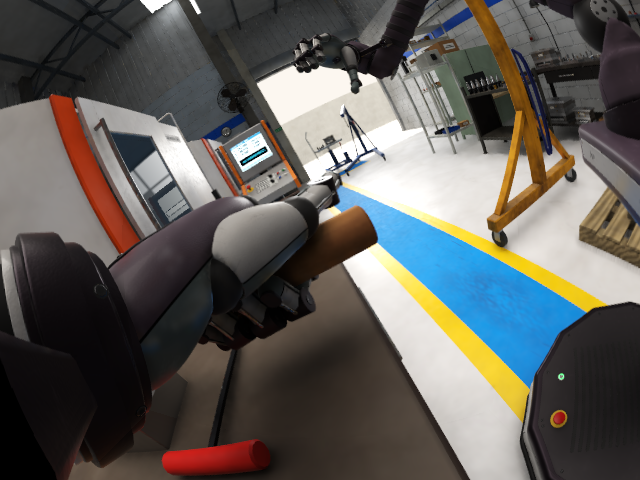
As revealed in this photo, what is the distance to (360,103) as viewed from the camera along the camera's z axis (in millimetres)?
14870

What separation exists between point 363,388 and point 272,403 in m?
0.063

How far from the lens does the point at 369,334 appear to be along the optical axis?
0.518 feet

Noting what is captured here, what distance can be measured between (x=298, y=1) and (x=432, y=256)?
928.5 cm

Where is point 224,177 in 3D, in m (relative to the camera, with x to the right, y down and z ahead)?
(-1.203, -0.787, 2.950)

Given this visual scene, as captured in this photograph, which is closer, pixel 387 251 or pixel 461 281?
pixel 461 281

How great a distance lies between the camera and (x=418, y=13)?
1.205 feet

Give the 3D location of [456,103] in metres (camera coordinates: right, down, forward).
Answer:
(2.160, -2.160, 3.171)

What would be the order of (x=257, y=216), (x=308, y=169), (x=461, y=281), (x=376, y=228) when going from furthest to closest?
(x=308, y=169) > (x=376, y=228) > (x=461, y=281) > (x=257, y=216)

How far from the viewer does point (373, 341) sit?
0.494 feet

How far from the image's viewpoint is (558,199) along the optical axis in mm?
1194

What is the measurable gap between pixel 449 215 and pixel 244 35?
834.0 centimetres

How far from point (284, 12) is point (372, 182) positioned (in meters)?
7.147

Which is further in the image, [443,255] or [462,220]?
[462,220]

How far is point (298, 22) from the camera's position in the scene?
6056 mm

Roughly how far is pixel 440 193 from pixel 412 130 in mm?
5924

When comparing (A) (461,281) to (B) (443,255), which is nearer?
(A) (461,281)

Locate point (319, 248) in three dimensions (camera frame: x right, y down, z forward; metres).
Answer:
(0.000, 0.004, 0.123)

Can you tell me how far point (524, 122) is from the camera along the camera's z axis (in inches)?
39.98

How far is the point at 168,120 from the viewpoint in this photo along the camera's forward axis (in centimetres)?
415.7

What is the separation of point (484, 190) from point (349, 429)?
234.2cm

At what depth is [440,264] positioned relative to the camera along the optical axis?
143.1 cm

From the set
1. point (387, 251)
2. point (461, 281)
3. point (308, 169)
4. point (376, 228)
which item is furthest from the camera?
point (308, 169)
